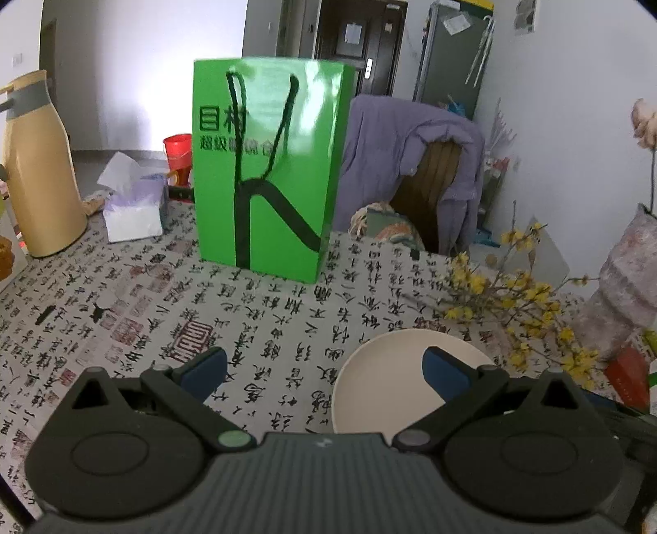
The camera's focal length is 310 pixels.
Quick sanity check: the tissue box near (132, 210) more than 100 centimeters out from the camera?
no
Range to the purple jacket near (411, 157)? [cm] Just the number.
93.0
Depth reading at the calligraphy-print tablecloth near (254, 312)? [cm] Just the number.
37.3
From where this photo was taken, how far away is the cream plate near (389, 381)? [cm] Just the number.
31.8
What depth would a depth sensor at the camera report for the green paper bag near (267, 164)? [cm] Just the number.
33.5
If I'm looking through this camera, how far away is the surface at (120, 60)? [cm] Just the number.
209.0
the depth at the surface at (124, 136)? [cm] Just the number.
267.3
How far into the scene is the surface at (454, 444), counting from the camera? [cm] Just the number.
5.3
